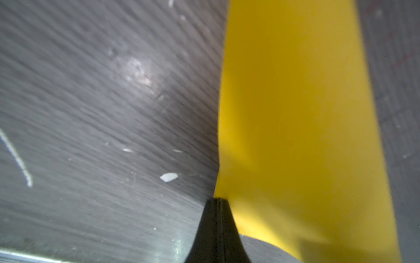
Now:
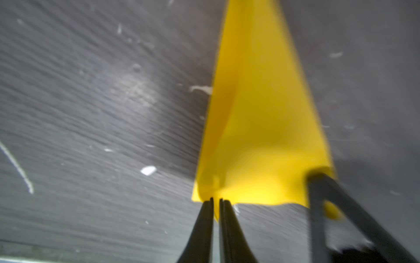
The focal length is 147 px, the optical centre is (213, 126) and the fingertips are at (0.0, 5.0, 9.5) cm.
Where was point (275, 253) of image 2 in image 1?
out of view
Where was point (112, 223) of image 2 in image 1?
[117, 225]
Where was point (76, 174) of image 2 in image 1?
[84, 172]
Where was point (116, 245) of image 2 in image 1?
[117, 247]
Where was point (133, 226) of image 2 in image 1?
[139, 230]
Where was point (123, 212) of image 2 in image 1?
[131, 216]
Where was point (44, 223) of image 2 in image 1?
[41, 218]
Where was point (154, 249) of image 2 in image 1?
[157, 255]
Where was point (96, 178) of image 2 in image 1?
[107, 179]
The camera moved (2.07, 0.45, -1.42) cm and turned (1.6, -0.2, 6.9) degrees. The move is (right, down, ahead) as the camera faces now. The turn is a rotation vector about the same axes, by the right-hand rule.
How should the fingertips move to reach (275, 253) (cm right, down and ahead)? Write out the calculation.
In image 1: out of view, so can't triangulate
Estimated depth: about 18.2 cm
Right of the camera: about 7.6 cm
Down from the camera: about 14.7 cm
Offset = (right, down, depth) - fingertips = (7.6, 14.7, 18.2) - (0.0, 5.0, 9.5) = (7.6, 9.7, 8.7) cm
Between the fingers? no
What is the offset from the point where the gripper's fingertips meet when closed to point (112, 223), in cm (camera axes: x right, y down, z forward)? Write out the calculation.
In image 1: (117, 225)
Lens distortion: small
With the camera's turn undone = (117, 225) rotated by (-1.6, 0.2, -6.9) degrees = (129, 242)
Disparity in y = 242 - 223 = 19 px
Pixels from centre = 242 - 126 = 116 px
Depth = (focal length * move down - pixels from centre * move ahead) / disparity = (147 * 0.45 - 116 * (-1.42)) / 19 = (66.15 - (-164.72)) / 19 = 230.87 / 19 = 12.2 cm
Right of the camera: about -8.4 cm
Down from the camera: about 7.5 cm
Offset = (right, down, depth) - fingertips = (-8.4, 7.5, 12.2) - (0.0, 5.0, 9.5) = (-8.4, 2.5, 2.7) cm
Between the fingers? no
